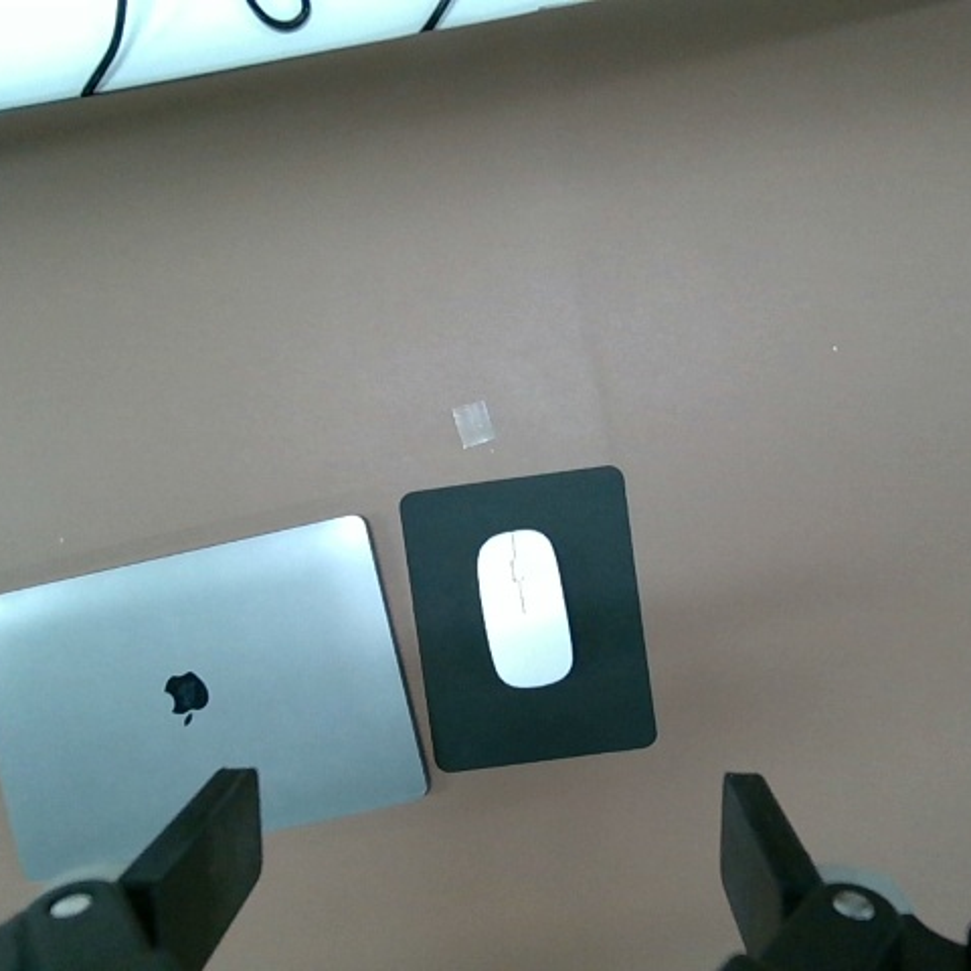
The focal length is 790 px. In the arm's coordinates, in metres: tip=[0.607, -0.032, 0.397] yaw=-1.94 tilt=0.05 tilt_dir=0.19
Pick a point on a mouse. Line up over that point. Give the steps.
Mouse: pixel (520, 585)
Spot straight below the gripper: (542, 554)
Error right in the picture ≈ -0.016 m
Error up in the picture ≈ -0.021 m
Picture right, in the arm's axes = (cos(yaw), sin(yaw)) = (cos(-1.94), sin(-1.94)) = (-0.361, -0.933)
Picture up, in the arm's axes = (-sin(yaw), cos(yaw)) = (0.933, -0.361)
Move = error right × picture right + error up × picture up = -0.016 × (-0.361, -0.933) + (-0.021) × (0.933, -0.361) = (-0.014, 0.023) m
New position = tip + move = (0.607, -0.032) + (-0.014, 0.023) = (0.593, -0.009) m
Distance to move = √((-0.014)² + 0.023²) = 0.027 m
Lined up before the move (within 0.02 m)? 0.027 ≥ 0.02, so no
